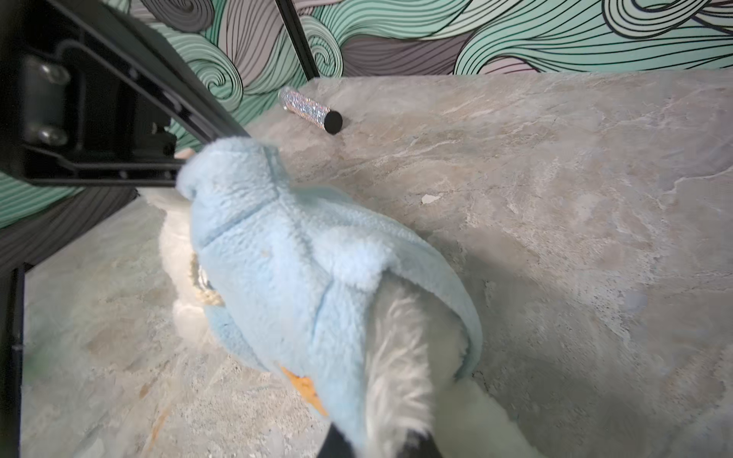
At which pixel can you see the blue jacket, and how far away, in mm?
(277, 277), 79 mm

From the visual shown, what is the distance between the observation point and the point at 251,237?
0.271ft

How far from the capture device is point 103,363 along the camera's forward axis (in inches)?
10.43

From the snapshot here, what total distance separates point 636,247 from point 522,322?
0.107m

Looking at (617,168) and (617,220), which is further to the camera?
(617,168)

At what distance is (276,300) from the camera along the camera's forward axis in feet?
0.255

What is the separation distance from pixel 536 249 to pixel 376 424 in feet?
0.686

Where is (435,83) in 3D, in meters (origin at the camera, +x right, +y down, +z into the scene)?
(0.112, -0.255, 0.494)

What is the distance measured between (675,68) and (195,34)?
853mm

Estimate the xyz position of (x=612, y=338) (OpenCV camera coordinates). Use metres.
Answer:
(0.150, 0.068, 0.164)

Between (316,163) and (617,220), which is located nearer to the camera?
(617,220)

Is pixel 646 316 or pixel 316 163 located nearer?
pixel 646 316

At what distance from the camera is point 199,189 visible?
8.5 cm

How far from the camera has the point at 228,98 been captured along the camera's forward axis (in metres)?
0.640

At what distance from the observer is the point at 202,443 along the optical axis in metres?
0.190

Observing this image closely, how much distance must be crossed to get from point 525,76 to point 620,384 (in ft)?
1.398

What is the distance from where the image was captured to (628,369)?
0.153 meters

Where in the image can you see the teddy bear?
(399, 357)

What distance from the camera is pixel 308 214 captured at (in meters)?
0.080
